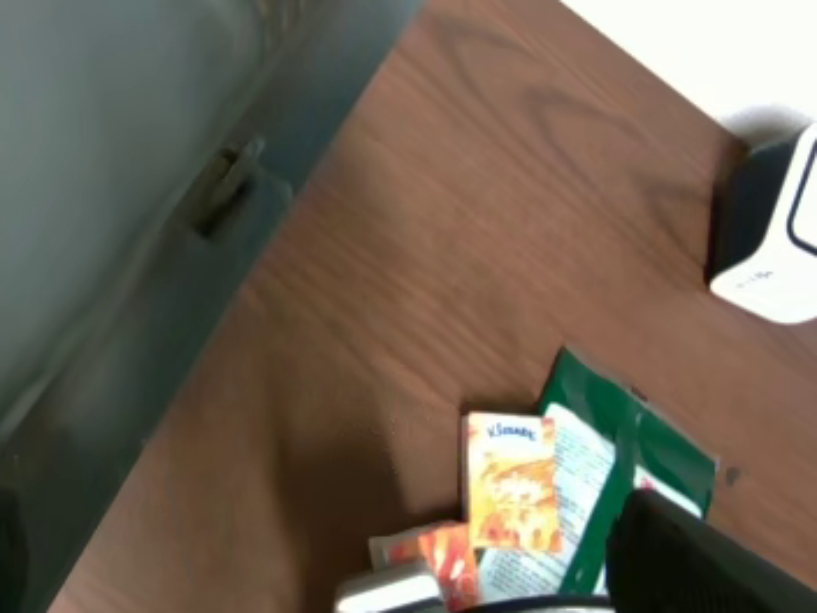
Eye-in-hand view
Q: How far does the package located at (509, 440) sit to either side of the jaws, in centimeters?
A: right 11.2 cm
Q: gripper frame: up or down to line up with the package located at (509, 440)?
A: down
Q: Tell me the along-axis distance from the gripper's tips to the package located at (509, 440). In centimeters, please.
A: approx. 27.0 cm
